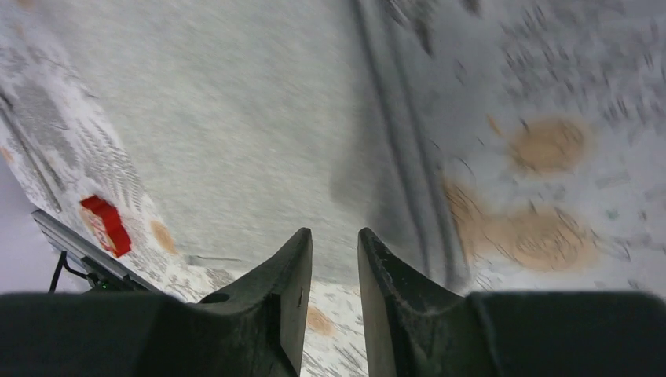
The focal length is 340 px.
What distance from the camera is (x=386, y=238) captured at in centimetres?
17.5

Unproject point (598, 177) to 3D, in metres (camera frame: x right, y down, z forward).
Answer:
(0.086, -0.005, 0.111)

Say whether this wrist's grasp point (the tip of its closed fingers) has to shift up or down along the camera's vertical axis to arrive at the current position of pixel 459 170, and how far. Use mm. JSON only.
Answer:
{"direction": "up", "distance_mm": 27}

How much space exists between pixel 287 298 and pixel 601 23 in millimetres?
112

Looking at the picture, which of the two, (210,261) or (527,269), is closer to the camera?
(527,269)

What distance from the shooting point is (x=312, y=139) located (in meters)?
0.171

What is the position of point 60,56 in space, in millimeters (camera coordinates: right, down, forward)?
(-230, -113, 280)

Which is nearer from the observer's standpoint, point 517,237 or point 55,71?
point 517,237

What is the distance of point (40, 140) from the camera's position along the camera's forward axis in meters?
0.417

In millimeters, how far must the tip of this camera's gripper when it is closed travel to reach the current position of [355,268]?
58

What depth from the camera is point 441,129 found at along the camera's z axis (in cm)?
13.2

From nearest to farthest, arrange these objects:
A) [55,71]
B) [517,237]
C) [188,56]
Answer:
[517,237] → [188,56] → [55,71]

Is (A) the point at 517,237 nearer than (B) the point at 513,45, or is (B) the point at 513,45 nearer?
(B) the point at 513,45

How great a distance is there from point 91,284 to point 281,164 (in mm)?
558

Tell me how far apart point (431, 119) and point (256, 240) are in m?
0.158

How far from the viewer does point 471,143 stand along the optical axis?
129 millimetres

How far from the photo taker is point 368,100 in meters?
0.144

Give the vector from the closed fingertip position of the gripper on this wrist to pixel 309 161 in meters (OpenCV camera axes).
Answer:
(-0.014, -0.035, 0.030)

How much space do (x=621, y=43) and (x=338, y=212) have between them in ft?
0.432

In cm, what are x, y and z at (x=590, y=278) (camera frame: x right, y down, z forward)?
(9.6, 3.3, 12.8)

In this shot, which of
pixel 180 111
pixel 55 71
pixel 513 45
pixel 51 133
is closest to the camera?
pixel 513 45

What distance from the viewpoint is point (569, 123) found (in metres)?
0.108

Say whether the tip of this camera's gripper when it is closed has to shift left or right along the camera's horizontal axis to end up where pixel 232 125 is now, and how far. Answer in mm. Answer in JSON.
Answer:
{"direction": "left", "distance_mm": 60}

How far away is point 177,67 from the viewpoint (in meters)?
0.203

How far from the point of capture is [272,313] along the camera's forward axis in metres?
0.066

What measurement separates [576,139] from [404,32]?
0.225 feet

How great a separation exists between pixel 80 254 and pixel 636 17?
0.749 metres
